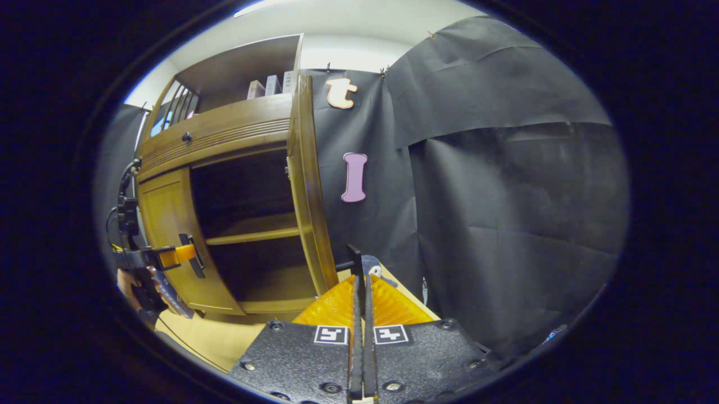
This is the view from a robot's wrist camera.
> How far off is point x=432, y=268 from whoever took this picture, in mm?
It's about 878 millimetres away.
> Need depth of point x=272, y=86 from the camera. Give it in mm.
Roughly 514 millimetres from the viewpoint.
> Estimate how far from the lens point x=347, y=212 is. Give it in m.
Approximately 1.036 metres.
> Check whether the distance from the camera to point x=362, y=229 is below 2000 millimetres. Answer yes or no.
Yes.
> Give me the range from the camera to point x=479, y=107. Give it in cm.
It's roughly 44.4 centimetres from the lens.
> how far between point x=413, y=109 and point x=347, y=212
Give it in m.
About 0.762 metres, straight-line.
